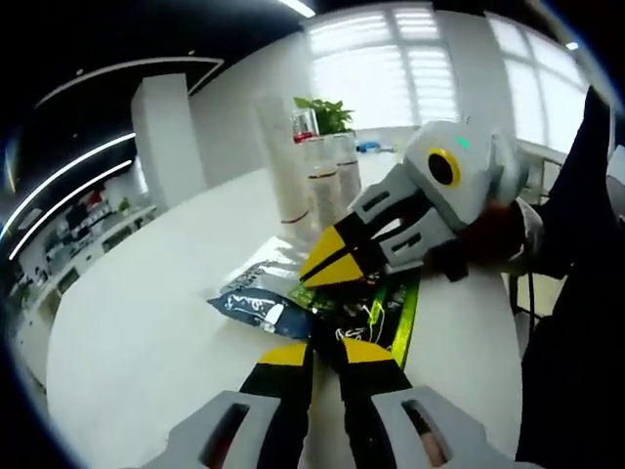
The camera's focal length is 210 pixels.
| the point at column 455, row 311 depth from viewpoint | 0.13 meters |
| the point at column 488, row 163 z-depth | 0.09 meters |
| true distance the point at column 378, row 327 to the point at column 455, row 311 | 0.06 meters |
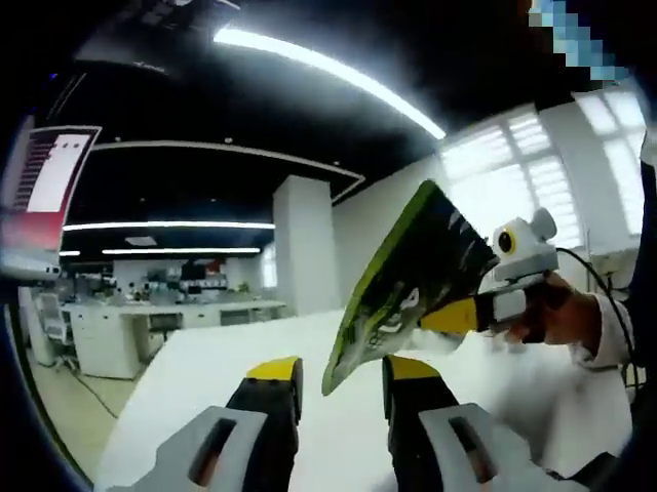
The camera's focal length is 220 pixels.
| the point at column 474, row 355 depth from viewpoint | 0.29 meters |
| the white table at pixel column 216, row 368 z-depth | 0.35 meters |
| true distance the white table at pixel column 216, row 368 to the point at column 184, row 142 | 2.67 meters |
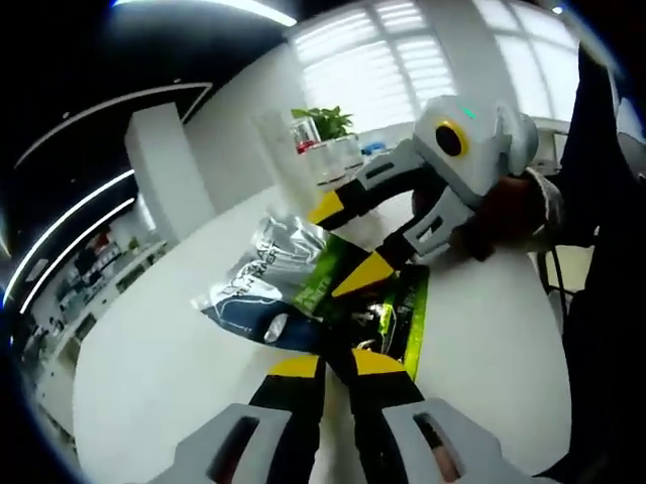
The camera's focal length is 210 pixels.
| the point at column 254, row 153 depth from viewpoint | 2.67 meters |
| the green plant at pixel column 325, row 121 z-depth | 0.87 meters |
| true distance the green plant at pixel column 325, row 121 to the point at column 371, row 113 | 1.47 meters |
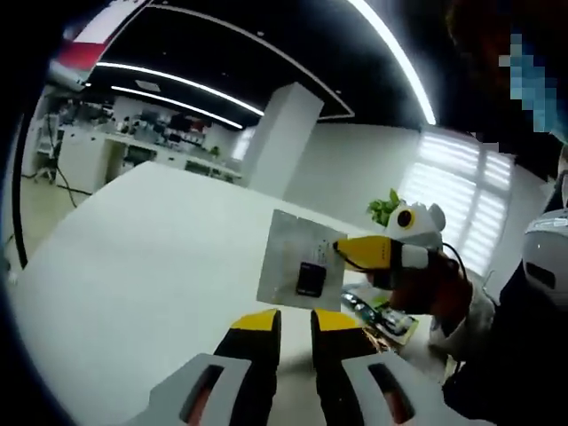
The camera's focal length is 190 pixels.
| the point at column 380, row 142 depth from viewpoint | 2.72 meters |
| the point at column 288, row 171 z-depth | 3.02 meters |
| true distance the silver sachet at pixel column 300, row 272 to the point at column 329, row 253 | 0.03 meters |
